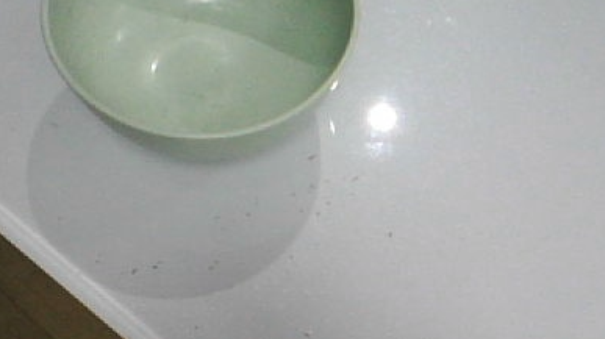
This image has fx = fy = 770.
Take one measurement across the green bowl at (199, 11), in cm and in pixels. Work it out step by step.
Physical span ≈ 12.9 cm
Edge pixels: (42, 17), (354, 17)
Span in pixels = 354 - 42 = 312 px
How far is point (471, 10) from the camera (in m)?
0.411
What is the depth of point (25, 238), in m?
0.344
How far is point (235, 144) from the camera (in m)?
0.313
